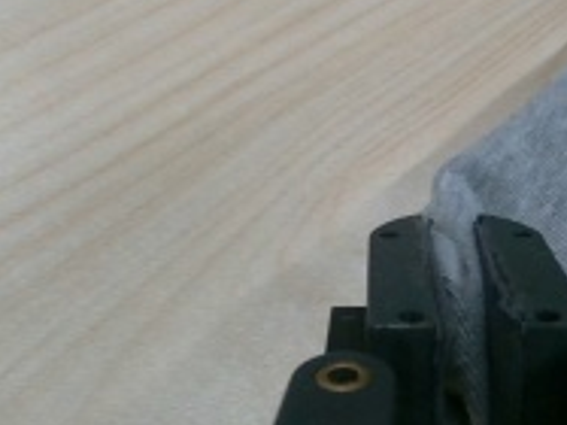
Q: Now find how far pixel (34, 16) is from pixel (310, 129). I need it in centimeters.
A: 6.9 centimeters
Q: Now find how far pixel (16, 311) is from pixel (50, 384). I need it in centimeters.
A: 1.5 centimeters
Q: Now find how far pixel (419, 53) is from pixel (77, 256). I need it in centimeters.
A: 9.0 centimeters
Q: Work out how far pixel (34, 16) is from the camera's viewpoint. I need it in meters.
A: 0.161 meters from the camera.
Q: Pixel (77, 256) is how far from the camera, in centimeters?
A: Maybe 12.7 centimeters.
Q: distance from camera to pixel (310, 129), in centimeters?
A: It's about 14.4 centimeters away.
